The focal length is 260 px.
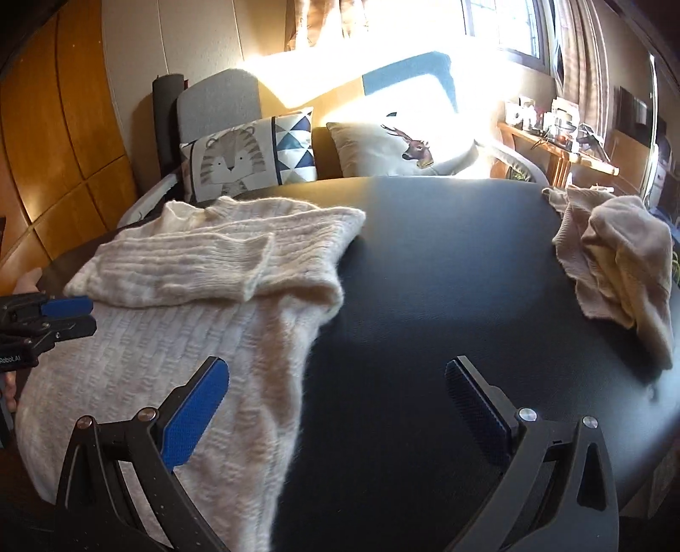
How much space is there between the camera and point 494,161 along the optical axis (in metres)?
0.735

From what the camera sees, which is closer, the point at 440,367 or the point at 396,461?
the point at 396,461

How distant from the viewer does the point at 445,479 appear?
0.113 m

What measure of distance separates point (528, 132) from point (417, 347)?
4.284 ft

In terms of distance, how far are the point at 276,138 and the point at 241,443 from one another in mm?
847

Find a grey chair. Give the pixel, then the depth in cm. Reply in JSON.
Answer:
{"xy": [220, 102], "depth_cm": 75.0}

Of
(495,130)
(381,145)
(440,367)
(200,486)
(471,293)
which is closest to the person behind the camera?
(200,486)

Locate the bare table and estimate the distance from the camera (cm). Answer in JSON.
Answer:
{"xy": [446, 276], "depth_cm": 24.0}

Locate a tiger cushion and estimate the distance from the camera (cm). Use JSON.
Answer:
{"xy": [250, 157], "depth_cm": 75.9}

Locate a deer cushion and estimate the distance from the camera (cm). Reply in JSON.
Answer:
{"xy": [391, 145], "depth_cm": 71.0}

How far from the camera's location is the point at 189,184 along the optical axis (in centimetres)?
79.0

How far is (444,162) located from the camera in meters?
0.718

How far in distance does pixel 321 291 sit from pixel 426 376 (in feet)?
0.342

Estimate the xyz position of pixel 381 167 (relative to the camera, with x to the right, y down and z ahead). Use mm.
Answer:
(138, -351, 722)

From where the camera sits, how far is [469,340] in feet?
0.607

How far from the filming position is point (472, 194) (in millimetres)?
371

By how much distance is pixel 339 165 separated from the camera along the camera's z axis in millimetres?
826

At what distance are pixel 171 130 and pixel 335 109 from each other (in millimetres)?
725

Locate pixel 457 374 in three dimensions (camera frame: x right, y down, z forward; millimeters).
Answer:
(53, 39, 99)

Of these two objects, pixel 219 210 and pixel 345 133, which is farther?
pixel 345 133

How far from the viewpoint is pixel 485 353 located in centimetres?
17.4
